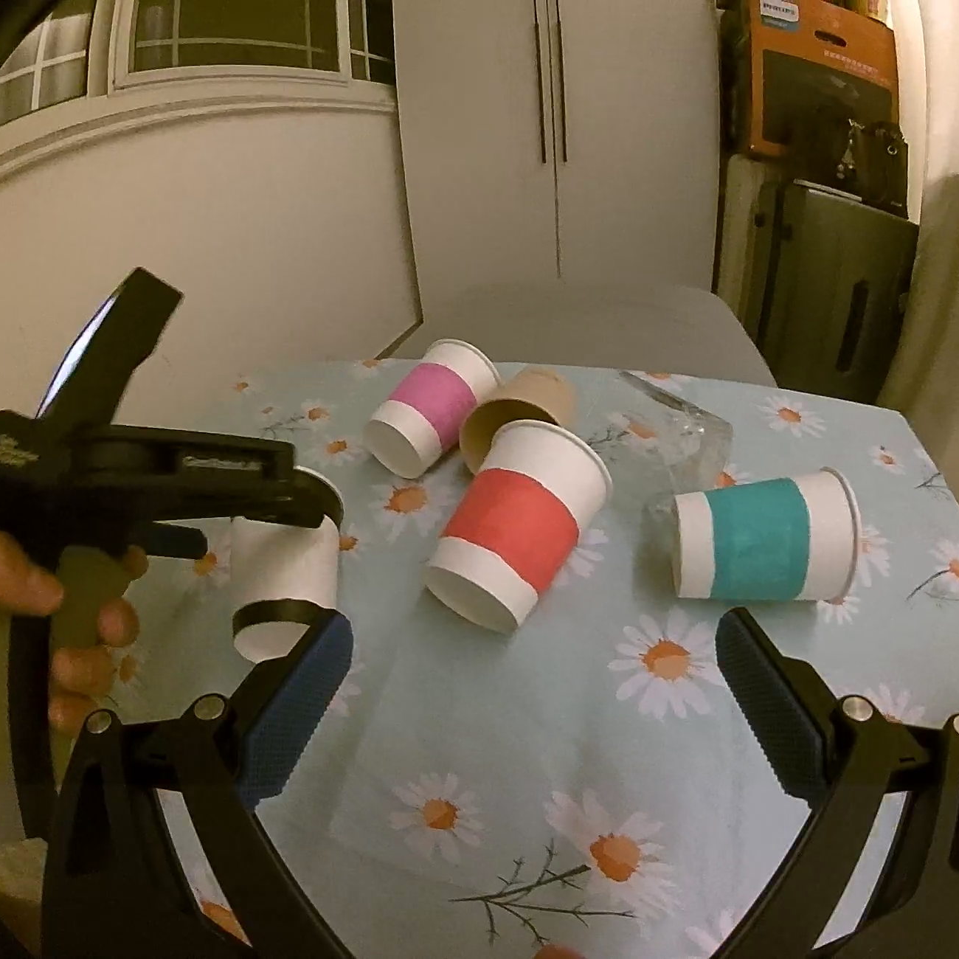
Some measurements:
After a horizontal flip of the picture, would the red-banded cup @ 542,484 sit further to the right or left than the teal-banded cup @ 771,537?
Right
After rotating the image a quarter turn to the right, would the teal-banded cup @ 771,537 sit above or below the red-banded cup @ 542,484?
Below
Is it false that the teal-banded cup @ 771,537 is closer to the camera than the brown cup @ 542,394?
No
